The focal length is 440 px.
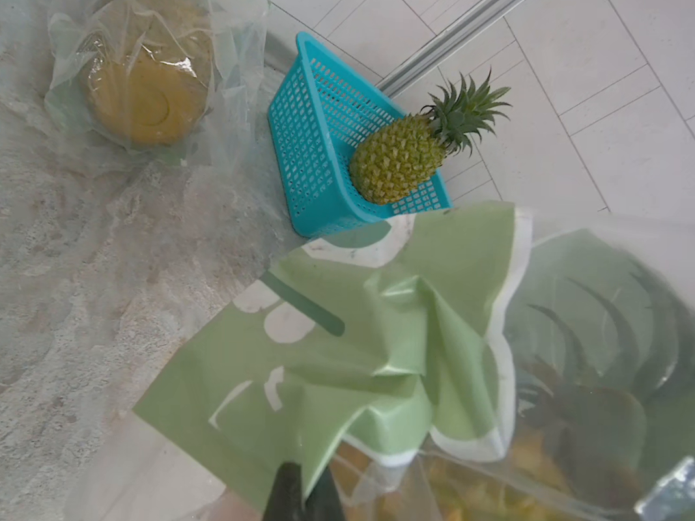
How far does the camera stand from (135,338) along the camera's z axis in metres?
0.319

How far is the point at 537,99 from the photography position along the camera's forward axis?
0.746 meters

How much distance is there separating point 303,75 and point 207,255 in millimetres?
243

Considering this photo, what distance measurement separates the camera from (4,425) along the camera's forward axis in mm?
237

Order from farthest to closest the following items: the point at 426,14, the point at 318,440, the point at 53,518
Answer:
the point at 426,14, the point at 53,518, the point at 318,440

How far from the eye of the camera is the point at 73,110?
325mm

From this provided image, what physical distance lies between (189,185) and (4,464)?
0.846 ft

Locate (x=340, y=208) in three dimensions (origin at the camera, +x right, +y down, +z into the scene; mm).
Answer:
(-11, -53, 471)

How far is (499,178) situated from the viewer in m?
0.785

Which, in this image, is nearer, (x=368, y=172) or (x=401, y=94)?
(x=368, y=172)

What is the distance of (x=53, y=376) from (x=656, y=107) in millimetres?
805

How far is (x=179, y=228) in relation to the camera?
389 millimetres

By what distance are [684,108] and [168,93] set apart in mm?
709

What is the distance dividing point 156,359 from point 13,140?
18.3 centimetres

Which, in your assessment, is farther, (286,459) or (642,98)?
(642,98)

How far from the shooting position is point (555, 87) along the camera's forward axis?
0.732 meters

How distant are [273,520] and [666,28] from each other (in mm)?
830

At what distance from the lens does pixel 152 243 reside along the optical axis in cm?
35.9

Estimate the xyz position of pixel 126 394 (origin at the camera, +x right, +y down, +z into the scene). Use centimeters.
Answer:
(-15.5, 8.7, 29.9)

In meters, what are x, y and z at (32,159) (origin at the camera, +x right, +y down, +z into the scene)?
(-0.234, -0.070, 0.299)

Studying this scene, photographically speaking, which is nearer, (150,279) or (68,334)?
(68,334)

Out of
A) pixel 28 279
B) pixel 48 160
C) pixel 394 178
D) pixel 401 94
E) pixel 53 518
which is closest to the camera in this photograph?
pixel 53 518

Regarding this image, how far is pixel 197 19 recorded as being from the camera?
0.323m
